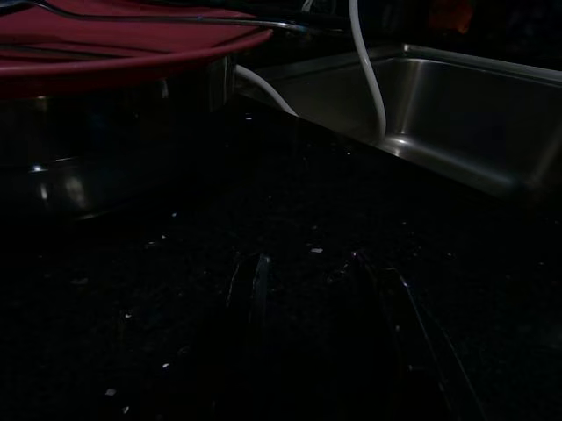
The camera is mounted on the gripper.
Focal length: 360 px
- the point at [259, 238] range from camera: 17 centimeters
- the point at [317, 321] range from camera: 12 centimeters
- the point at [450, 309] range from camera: 14 centimeters
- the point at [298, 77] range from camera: 51 centimeters
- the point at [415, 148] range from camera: 72 centimeters
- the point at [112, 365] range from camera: 11 centimeters
